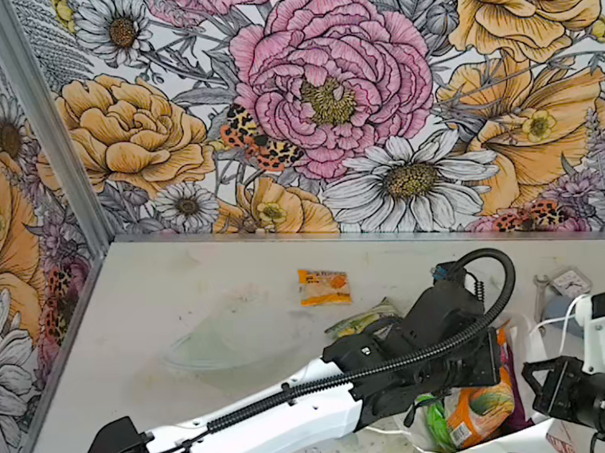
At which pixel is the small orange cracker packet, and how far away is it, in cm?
(317, 286), 112.2 cm
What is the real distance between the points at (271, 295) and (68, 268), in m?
0.386
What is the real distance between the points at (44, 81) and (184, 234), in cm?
38.3
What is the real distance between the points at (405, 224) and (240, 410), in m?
0.814
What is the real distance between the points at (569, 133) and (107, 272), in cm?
90.1
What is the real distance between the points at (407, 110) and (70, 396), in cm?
74.4
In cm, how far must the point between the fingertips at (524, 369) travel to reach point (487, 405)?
6.7
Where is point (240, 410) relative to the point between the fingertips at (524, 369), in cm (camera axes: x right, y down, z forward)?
-29.8, 0.5, -23.5
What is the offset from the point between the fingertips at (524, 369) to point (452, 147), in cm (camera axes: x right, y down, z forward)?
-3.7, -36.0, 36.6
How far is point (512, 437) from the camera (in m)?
0.673
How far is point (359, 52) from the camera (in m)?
0.971
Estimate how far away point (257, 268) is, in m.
1.182
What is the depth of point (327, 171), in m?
1.145
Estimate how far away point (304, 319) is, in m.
1.100
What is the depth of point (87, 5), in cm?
90.6
